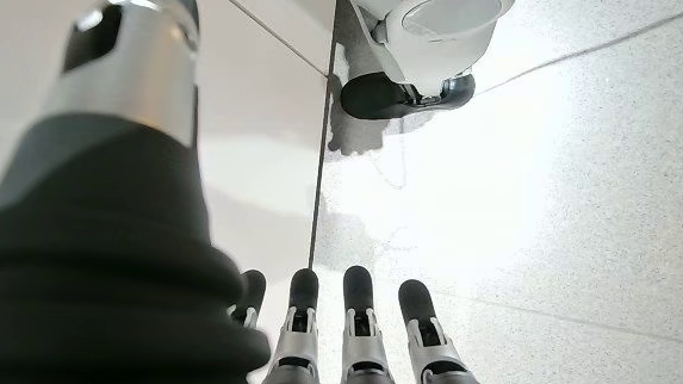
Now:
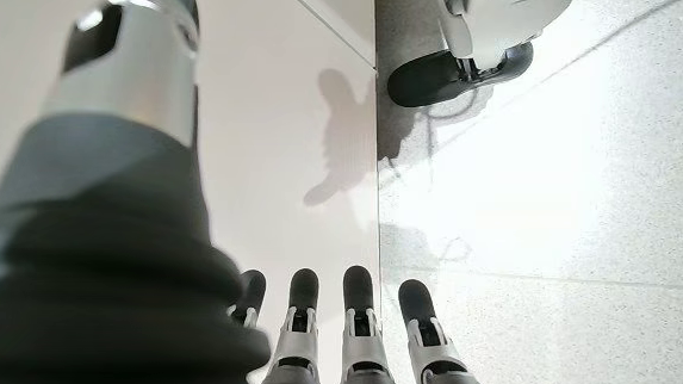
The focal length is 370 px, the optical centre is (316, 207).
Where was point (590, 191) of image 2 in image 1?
[506, 223]
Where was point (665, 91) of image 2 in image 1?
[582, 143]
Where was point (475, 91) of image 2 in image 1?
[418, 114]
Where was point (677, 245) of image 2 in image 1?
[571, 281]
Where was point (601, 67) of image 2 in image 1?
[532, 112]
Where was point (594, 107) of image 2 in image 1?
[520, 148]
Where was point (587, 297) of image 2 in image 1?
[490, 317]
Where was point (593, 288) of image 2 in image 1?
[496, 309]
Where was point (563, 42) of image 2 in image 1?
[503, 83]
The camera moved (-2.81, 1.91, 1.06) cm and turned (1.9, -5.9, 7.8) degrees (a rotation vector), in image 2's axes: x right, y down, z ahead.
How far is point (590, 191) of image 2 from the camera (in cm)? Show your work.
Same point in image 1: (506, 223)
Lens distortion: too large to triangulate
Estimated depth ≈ 48.2 cm
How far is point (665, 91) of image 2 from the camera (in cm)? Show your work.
Same point in image 1: (582, 143)
Lens distortion: too large to triangulate
Estimated depth ≈ 44.3 cm
